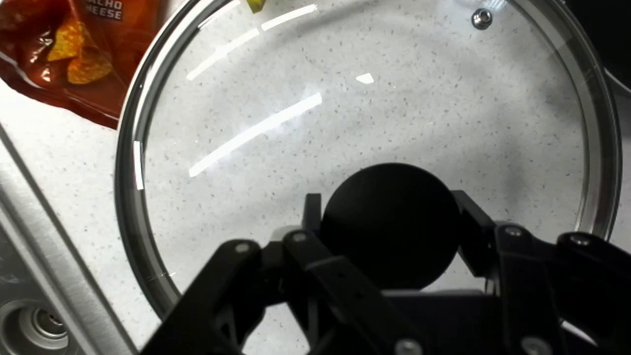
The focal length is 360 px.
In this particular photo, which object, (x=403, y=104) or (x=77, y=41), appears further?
(x=403, y=104)

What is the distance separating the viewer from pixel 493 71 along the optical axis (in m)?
0.275

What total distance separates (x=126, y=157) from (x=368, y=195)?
0.409 feet

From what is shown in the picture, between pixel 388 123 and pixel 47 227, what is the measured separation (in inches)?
11.58

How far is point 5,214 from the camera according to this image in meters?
0.297

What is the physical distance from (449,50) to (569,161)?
137mm

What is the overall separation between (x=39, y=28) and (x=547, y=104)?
359mm

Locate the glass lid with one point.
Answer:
[365,133]

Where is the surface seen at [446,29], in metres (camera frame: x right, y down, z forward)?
(0.095, -0.107, 0.267)

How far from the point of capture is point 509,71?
275 mm

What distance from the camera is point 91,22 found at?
0.222 m

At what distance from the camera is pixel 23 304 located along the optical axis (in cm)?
47.6

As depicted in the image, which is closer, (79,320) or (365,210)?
(365,210)

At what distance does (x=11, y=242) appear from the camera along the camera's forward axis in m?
0.303

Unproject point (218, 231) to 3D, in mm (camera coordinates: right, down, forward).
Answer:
(-84, 49, 303)

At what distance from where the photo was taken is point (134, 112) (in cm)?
18.0

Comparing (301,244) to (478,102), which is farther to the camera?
(478,102)

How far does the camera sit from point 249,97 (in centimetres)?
27.7
